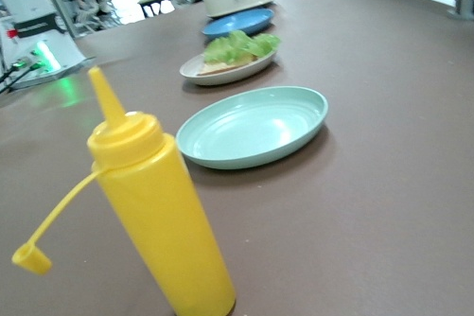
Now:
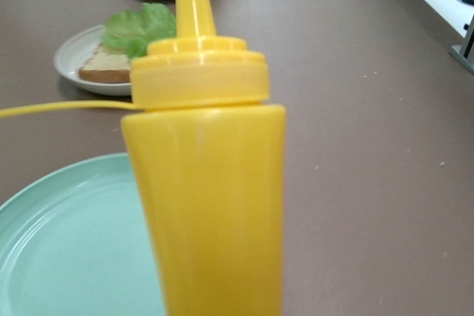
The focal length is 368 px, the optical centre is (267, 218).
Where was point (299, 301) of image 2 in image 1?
[373, 127]
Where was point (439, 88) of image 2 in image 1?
[442, 33]
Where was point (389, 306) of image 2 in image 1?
[428, 118]
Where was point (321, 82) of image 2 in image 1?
[357, 49]
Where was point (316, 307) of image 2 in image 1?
[384, 127]
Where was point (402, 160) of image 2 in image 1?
[423, 67]
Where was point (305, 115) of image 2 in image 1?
[351, 65]
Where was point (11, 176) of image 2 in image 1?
[177, 125]
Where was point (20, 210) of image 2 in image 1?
[196, 125]
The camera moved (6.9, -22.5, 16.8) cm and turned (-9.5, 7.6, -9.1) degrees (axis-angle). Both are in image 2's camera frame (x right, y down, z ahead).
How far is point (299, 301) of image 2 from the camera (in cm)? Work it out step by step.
In image 1: (373, 127)
Lens distortion: small
Without the rotation = (373, 127) rotated by (9.5, -7.6, 9.1) degrees = (344, 78)
Disparity in y = 78 - 301 = -223 px
Pixels from centre = 78 - 218 = -140 px
Depth = (focal length × move down - pixels from centre × move ahead) / disparity = (368 × (-22.5) - (-140) × 16.8) / (-223) = (-8280 - (-2352)) / (-223) = -5928 / (-223) = 26.6 cm
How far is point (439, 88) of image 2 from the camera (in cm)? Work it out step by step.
In image 1: (442, 33)
Lens distortion: small
Without the rotation = (442, 33) rotated by (9.5, -7.6, 9.1) degrees = (431, -8)
Disparity in y = -8 - 88 = -96 px
Pixels from centre = -8 - 218 = -226 px
Depth = (focal length × move down - pixels from centre × move ahead) / disparity = (368 × (-22.5) - (-226) × 16.8) / (-96) = (-8280 - (-3796.8)) / (-96) = -4483.2 / (-96) = 46.7 cm
